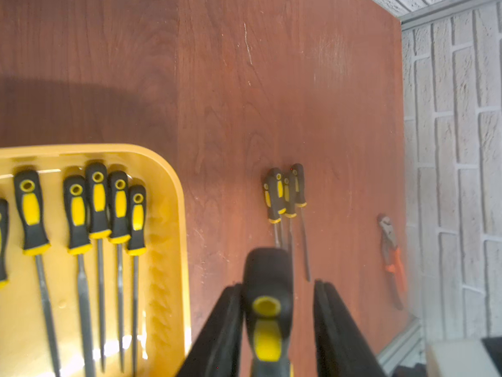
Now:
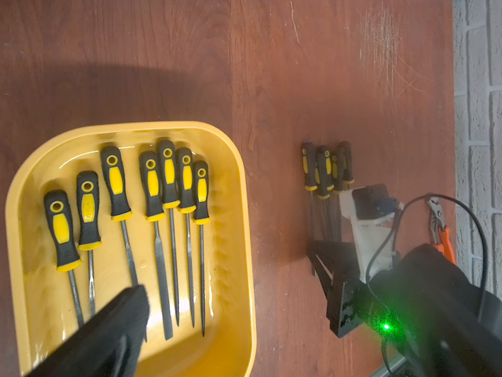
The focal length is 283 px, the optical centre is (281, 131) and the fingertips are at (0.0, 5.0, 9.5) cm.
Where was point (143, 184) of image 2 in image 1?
[66, 212]
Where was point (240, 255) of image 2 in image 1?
[176, 290]
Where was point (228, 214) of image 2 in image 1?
[167, 243]
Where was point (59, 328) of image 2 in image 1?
out of view
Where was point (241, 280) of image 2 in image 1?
[177, 319]
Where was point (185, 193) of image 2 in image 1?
[117, 222]
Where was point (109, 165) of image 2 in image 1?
[23, 192]
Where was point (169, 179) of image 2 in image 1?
[99, 206]
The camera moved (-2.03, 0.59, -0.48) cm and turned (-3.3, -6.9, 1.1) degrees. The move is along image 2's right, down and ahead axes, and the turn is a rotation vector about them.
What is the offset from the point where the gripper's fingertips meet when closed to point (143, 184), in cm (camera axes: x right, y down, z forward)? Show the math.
In image 1: (66, 212)
Lens distortion: small
Corrected for the turn = (66, 212) rotated by (3.3, 6.9, -1.1) degrees = (119, 193)
Disparity in x = 119 - 143 = -24 px
Pixels from centre = 119 - 281 = -162 px
Depth = (focal length * move right - pixels from centre * move ahead) / disparity = (283 * (-2.03) - (-162) * (-0.48)) / (-24) = (-574.49 - 77.76) / (-24) = -652.25 / (-24) = 27.2 cm
Right of the camera: about -13.3 cm
Down from the camera: about 4.7 cm
Offset = (right, down, depth) - fingertips = (-13.3, 4.7, 27.2) - (0.0, 5.0, 9.5) = (-13.3, -0.3, 17.7) cm
Between the fingers? no
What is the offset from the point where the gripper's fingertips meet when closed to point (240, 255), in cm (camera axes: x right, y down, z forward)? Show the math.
In image 1: (176, 290)
Lens distortion: small
Corrected for the turn = (176, 290) rotated by (3.3, 6.9, -1.1) degrees = (218, 266)
Disparity in x = 218 - 240 = -22 px
Pixels from centre = 218 - 281 = -63 px
Depth = (focal length * move right - pixels from centre * move ahead) / disparity = (283 * (-2.03) - (-63) * (-0.48)) / (-22) = (-574.49 - 30.24) / (-22) = -604.73 / (-22) = 27.5 cm
Right of the camera: about -4.1 cm
Down from the camera: about 11.2 cm
Offset = (right, down, depth) - fingertips = (-4.1, 11.2, 27.5) - (0.0, 5.0, 9.5) = (-4.1, 6.2, 18.0) cm
Between the fingers? no
